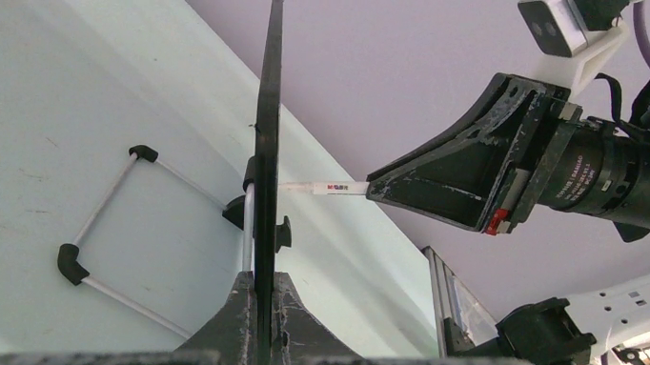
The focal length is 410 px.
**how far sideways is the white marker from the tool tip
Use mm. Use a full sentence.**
The horizontal offset in the image from the tool tip to the white marker is 66 millimeters right.

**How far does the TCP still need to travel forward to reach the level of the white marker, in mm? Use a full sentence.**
The forward offset of the white marker from the gripper's fingertips along the gripper's pointing direction is 143 millimeters.

